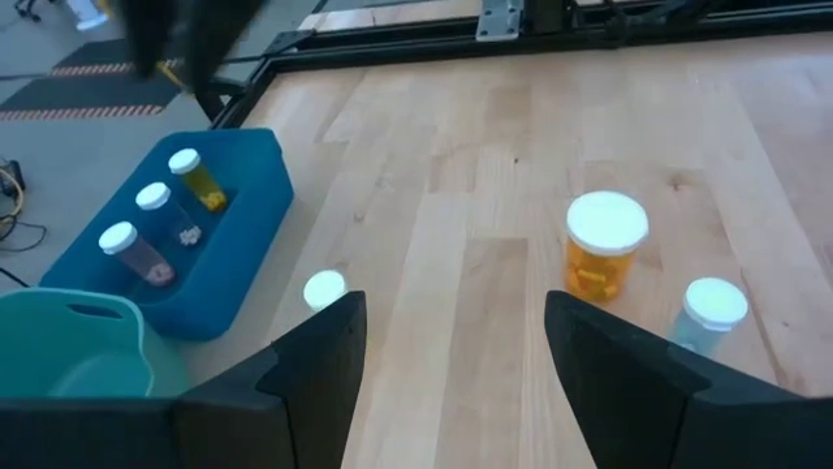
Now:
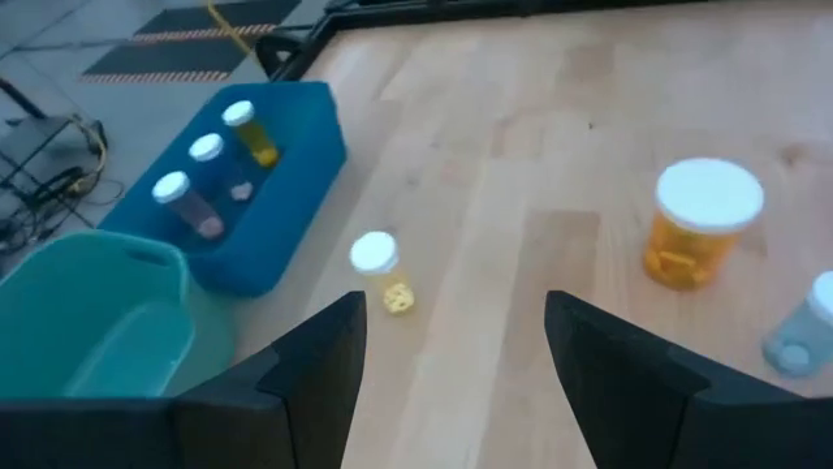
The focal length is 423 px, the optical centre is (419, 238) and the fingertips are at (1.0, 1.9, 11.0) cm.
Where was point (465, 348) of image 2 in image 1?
[416, 371]
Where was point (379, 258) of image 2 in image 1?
[331, 294]
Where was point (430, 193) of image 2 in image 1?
[375, 229]
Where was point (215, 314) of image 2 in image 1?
[172, 360]
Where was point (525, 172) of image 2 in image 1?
[460, 205]
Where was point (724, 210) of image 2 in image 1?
[619, 235]
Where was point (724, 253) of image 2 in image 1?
[626, 269]
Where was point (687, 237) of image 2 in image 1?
[596, 258]
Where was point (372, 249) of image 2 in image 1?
[324, 286]
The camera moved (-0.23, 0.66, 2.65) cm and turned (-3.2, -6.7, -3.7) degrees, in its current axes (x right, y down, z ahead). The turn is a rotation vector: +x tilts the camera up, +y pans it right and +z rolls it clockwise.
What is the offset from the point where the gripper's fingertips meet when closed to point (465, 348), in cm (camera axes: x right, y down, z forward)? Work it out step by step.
Same point in image 1: (416, 371)
Lens distortion: small
Without the rotation = (416, 371) rotated by (3.2, 6.7, 3.7) degrees = (458, 347)
Parallax in x = 458 - 465 = -7 px, too small to triangulate
Depth ≈ 25.5 cm
Right of the camera = (x - centre x) × depth / focal length = (465 - 419) × 25.5 / 423 = 2.8 cm
Down from the camera = (y - centre y) × depth / focal length = (348 - 238) × 25.5 / 423 = 6.6 cm
From the fingertips = (right, down, depth) - fingertips = (2.8, 6.6, 25.5) - (1.0, 1.9, 11.0) = (1.8, 4.7, 14.5) cm
Between the fingers? no
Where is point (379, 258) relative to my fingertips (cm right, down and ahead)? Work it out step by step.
Same point in image 1: (331, 294)
Lens distortion: small
Without the rotation = (331, 294) rotated by (3.2, 6.7, 3.7) degrees = (379, 265)
Parallax in y = 265 - 258 = 7 px, too small to triangulate
Depth ≈ 23.4 cm
Right of the camera = (x - centre x) × depth / focal length = (379 - 419) × 23.4 / 423 = -2.2 cm
Down from the camera = (y - centre y) × depth / focal length = (258 - 238) × 23.4 / 423 = 1.1 cm
From the fingertips = (right, down, depth) - fingertips = (-2.2, 1.1, 23.4) - (1.0, 1.9, 11.0) = (-3.2, -0.8, 12.4) cm
Between the fingers? no
